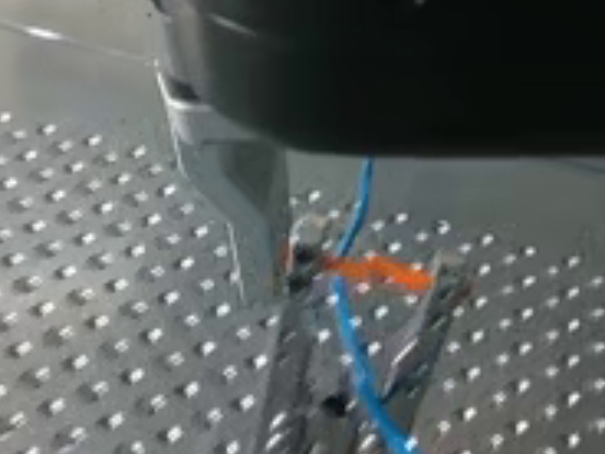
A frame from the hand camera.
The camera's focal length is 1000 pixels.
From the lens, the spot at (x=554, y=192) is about 47.2 cm away.
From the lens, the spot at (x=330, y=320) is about 38.9 cm away.
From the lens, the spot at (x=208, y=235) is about 41.6 cm away.
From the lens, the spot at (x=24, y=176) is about 42.5 cm away.
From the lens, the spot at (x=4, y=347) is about 36.0 cm away.
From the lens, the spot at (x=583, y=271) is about 43.3 cm away.
